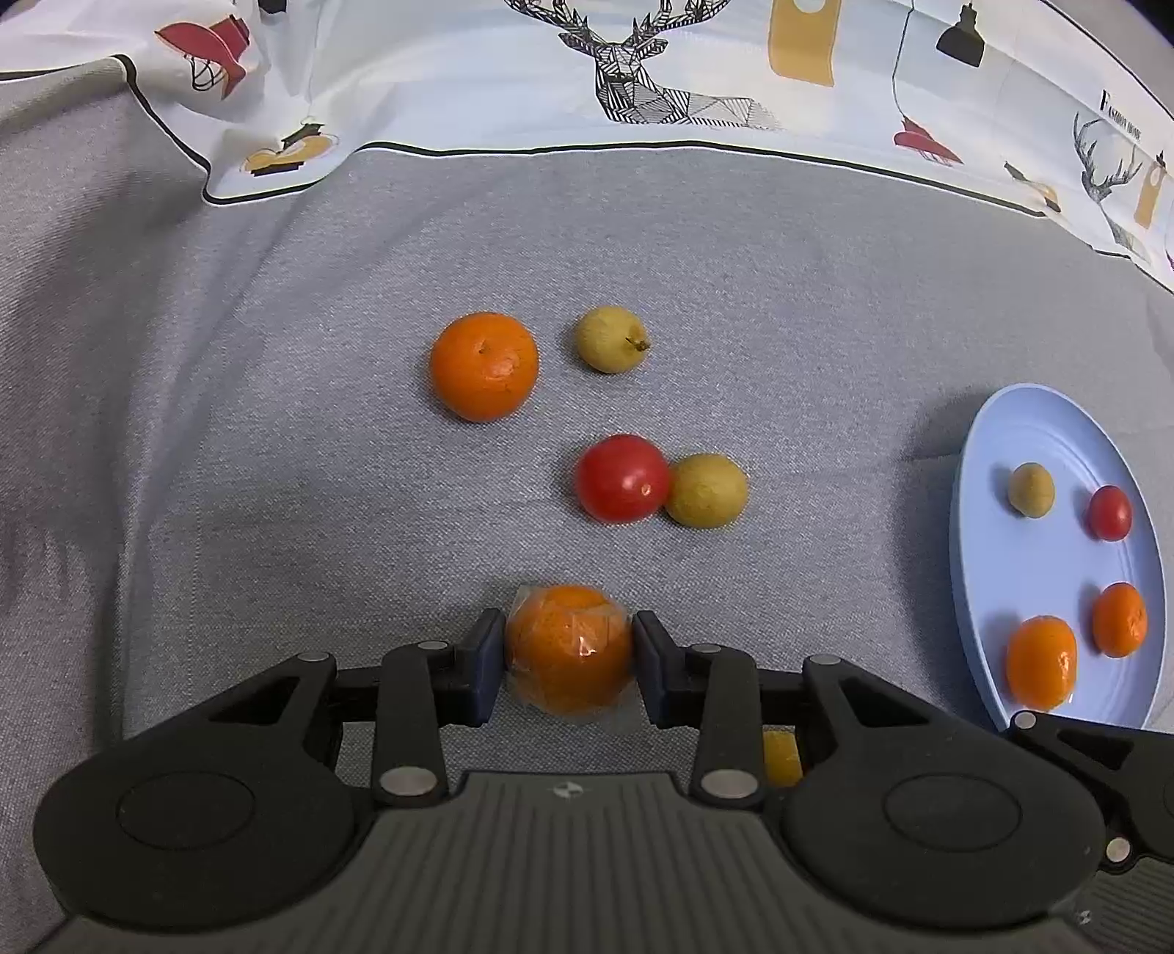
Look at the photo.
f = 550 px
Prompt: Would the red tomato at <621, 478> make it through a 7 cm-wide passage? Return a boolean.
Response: True

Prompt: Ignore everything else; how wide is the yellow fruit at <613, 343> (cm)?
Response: 2.7 cm

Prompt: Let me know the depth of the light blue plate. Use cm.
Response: 19.2 cm

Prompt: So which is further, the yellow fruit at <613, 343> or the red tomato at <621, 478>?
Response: The yellow fruit

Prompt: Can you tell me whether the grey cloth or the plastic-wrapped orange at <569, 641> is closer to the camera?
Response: The plastic-wrapped orange

